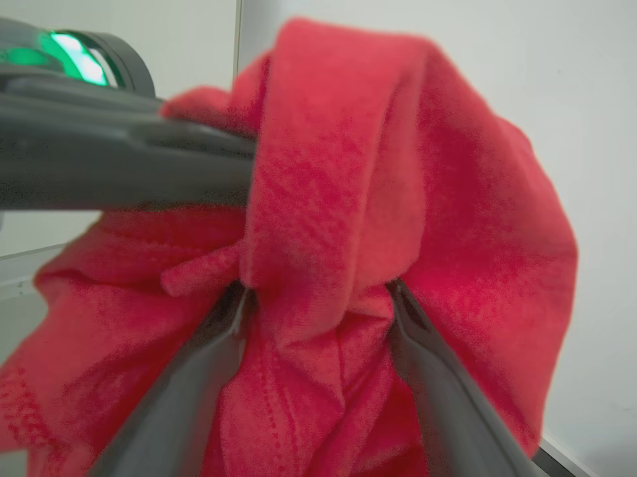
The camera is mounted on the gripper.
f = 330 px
| the surface at [578, 189] depth from viewpoint | 45.7 cm |
| distance from camera to the surface at [564, 191] | 47.3 cm |
| distance camera to the surface at [541, 102] | 47.8 cm |
| camera-to-surface at [587, 231] distance | 45.4 cm |
| real distance the surface at [598, 451] to the surface at [564, 191] | 43.2 cm |
| camera-to-surface at [596, 227] distance | 44.5 cm |
| range to the surface at [635, 299] | 41.8 cm |
